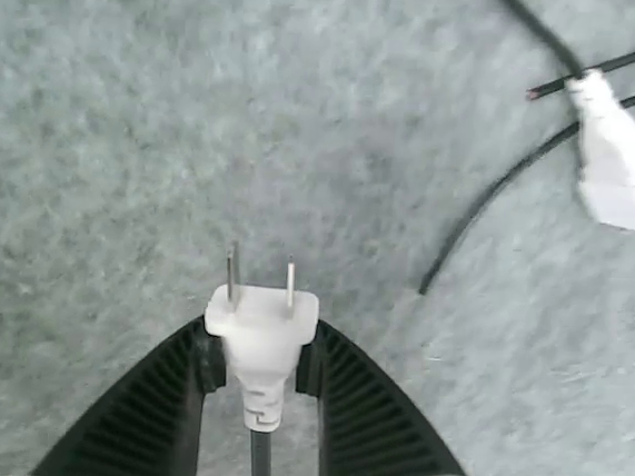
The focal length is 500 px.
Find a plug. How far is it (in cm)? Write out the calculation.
Pixel: (263, 325)
Endpoints: (204, 318), (298, 355)
Apparent size = sqrt((298 - 204)^2 + (355 - 318)^2) = 101 px
Real size: about 2.3 cm
Distance from the camera = focal length * real size / apparent size = 500 * 2.3 / 101 = 11.4 cm
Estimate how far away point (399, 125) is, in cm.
16.3
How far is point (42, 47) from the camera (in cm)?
12.7
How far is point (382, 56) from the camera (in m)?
0.15
